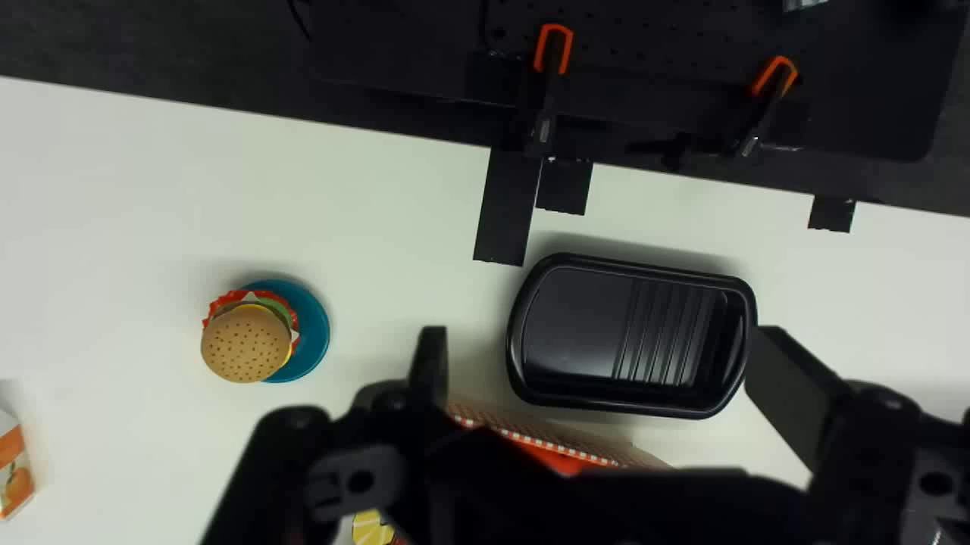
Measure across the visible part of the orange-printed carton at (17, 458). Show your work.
Physical size: about 7.9 cm
Edges: (17, 421), (17, 511)
Apparent size = 511 - 421 = 90 px
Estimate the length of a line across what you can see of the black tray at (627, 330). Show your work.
Physical size: about 15.0 cm
Edges: (621, 411), (640, 264)
Apparent size = sqrt((640 - 621)^2 + (411 - 264)^2) = 148 px
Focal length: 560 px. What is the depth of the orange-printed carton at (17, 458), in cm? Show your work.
Depth = focal length * physical size / apparent size = 560 * 7.9 / 90 = 49.2 cm
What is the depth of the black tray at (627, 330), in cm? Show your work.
Depth = focal length * physical size / apparent size = 560 * 15.0 / 148 = 56.8 cm
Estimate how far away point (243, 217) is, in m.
0.495
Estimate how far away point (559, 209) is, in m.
0.537
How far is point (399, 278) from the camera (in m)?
0.529
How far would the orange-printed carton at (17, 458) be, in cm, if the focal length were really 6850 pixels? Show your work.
Depth = focal length * physical size / apparent size = 6850 * 7.9 / 90 = 601.3 cm
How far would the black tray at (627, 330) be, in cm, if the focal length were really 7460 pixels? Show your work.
Depth = focal length * physical size / apparent size = 7460 * 15.0 / 148 = 756.1 cm
